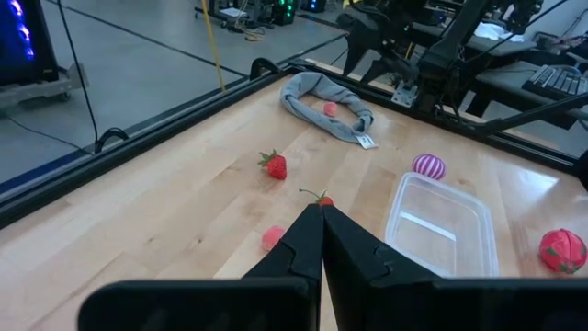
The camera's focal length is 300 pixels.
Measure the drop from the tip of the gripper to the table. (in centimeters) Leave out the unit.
20.7

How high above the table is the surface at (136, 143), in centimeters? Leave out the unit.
1.5

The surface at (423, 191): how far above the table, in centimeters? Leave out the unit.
2.5

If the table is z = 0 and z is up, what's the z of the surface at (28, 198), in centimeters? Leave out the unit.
1.6

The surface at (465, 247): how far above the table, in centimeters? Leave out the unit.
0.0

